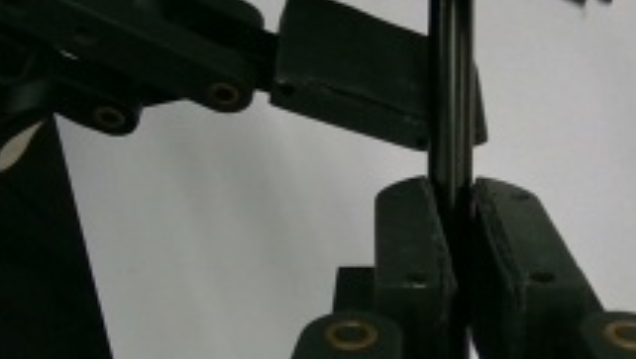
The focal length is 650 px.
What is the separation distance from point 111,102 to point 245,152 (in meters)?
0.127

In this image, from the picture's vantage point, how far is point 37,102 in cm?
11.8

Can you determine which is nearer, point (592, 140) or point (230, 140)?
point (592, 140)

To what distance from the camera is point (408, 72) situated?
0.330 feet

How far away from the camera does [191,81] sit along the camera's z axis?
0.373 feet

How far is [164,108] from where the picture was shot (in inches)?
10.23

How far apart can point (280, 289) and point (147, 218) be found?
0.060 m

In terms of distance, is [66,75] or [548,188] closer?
[66,75]

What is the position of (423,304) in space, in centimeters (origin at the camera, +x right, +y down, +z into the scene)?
(1.2, 1.4, 7.2)

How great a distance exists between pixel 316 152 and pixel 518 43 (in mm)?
83

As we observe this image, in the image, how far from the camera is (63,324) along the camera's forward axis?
0.954ft

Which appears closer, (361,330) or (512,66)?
(361,330)

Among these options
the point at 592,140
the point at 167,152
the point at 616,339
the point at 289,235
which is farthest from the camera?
the point at 167,152

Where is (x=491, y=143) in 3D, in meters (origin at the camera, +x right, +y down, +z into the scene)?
(0.061, -0.013, 0.221)

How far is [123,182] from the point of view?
0.256 m

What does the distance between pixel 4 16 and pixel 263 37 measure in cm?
4.0

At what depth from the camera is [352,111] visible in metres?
0.098

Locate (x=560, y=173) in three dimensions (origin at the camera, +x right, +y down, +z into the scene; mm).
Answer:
(83, -2, 212)

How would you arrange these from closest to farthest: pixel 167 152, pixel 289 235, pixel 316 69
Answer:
1. pixel 316 69
2. pixel 289 235
3. pixel 167 152

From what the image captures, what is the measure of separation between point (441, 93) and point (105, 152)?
200mm

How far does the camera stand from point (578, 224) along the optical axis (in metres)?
0.206

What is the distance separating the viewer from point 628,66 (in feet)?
0.704

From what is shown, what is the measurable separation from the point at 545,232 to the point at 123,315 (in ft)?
0.636
